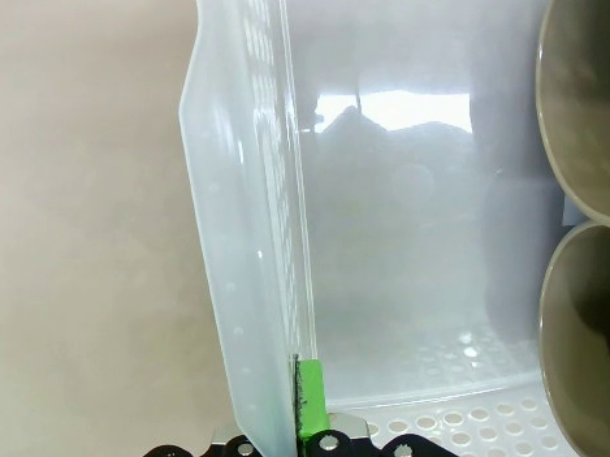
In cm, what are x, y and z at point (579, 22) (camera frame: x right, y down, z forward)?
(9.7, -7.2, 13.4)

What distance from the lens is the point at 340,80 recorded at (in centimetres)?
15.0

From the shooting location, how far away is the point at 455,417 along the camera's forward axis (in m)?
0.183

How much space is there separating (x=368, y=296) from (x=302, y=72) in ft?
0.277

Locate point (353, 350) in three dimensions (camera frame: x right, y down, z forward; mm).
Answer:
(20, 49, 184)

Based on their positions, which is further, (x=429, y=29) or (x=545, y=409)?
(x=545, y=409)

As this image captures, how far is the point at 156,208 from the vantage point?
0.537 feet

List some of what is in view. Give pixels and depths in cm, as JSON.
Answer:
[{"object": "basket", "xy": [242, 225], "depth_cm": 8.1}]

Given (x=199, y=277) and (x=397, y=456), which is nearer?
(x=397, y=456)

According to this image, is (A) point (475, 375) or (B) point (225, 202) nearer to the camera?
(B) point (225, 202)

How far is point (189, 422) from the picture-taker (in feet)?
0.637

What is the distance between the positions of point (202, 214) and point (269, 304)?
0.072 feet

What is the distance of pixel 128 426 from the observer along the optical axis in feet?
0.642

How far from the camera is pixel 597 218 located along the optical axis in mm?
126

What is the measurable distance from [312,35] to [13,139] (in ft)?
0.384

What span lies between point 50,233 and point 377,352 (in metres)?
0.139

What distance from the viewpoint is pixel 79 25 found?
0.464 feet

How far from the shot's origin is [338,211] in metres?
0.165
